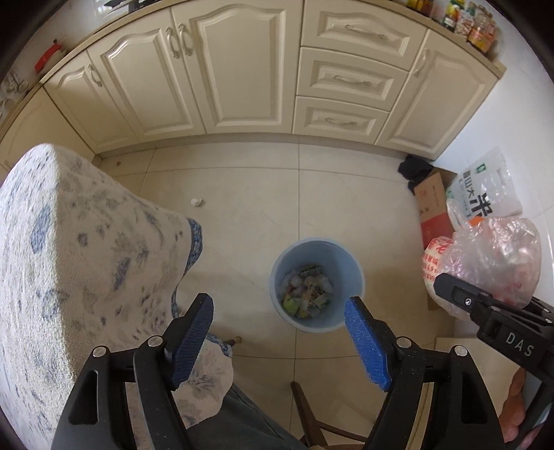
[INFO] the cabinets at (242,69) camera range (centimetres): 57.7
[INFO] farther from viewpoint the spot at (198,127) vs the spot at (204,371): spot at (198,127)
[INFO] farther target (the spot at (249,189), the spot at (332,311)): spot at (249,189)
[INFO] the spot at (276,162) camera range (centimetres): 94.3
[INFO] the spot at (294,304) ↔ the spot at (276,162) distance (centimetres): 62.6
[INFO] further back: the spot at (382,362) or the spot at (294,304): spot at (294,304)
